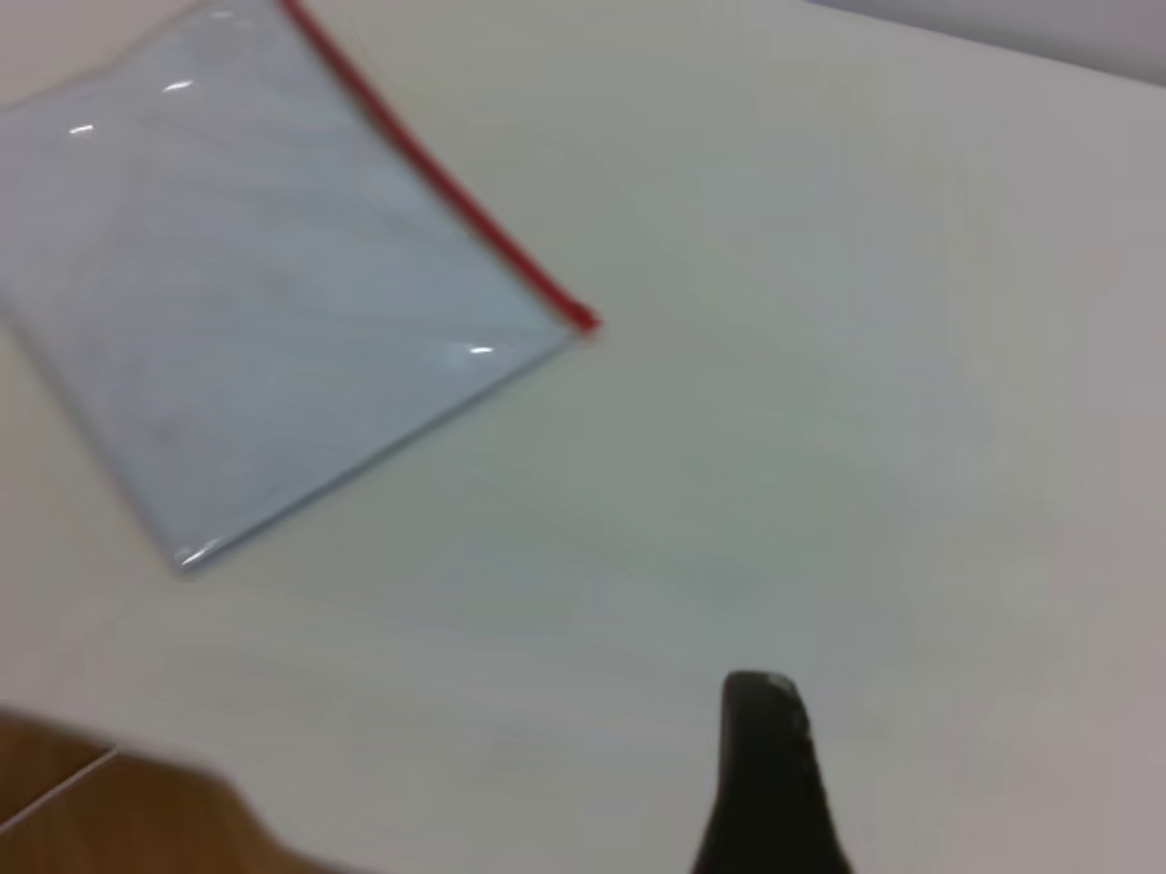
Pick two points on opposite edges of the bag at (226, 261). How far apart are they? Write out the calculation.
True size ≈ 24.1 cm
Edge pixels: (44, 371), (421, 145)
Apparent size = √((421 − 44)² + (371 − 145)²) = 440 px
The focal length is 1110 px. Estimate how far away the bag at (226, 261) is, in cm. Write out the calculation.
Depth = focal length × true size / apparent size = 1110 × 24.1 / 440 = 60.8 cm
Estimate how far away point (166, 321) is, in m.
0.574
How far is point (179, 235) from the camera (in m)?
0.605
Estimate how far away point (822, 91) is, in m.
0.704
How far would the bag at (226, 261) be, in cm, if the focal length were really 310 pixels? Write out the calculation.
Depth = focal length × true size / apparent size = 310 × 24.1 / 440 = 17.0 cm
